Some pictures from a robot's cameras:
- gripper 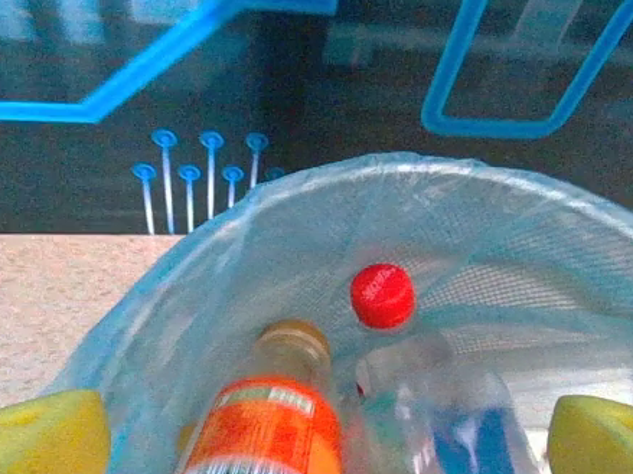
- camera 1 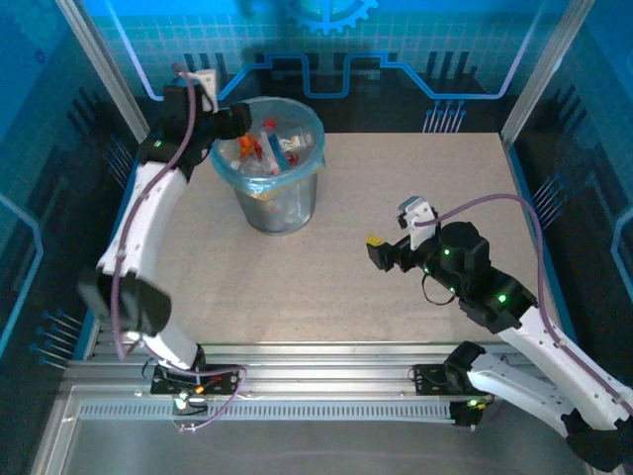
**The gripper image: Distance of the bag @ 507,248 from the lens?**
About 10.1 inches.

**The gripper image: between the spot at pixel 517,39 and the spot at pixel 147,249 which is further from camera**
It's the spot at pixel 147,249.

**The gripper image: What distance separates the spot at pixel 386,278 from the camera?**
Maybe 10.5 inches.

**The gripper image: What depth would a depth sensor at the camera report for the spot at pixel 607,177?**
Around 21.3 inches.

